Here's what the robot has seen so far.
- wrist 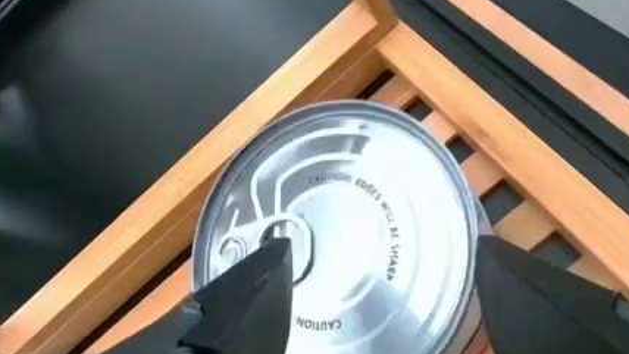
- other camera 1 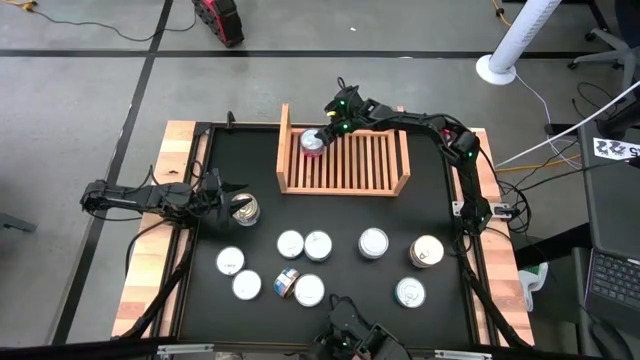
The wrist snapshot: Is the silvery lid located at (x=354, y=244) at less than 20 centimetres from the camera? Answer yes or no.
Yes.
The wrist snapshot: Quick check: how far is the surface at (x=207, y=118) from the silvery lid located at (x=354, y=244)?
16.6 centimetres.
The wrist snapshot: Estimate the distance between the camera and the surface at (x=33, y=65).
35.9 centimetres.
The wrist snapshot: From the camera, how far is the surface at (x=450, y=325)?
11.0 centimetres.
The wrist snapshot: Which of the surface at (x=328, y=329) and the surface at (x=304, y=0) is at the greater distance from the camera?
The surface at (x=304, y=0).
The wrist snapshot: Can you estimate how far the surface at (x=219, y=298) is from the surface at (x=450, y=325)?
6.1 centimetres.
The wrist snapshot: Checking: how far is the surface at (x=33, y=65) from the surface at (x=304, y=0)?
22.2 centimetres.
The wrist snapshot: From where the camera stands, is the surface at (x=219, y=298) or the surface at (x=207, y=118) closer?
The surface at (x=219, y=298).
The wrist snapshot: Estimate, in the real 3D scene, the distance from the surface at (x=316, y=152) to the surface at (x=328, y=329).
5.1 centimetres.
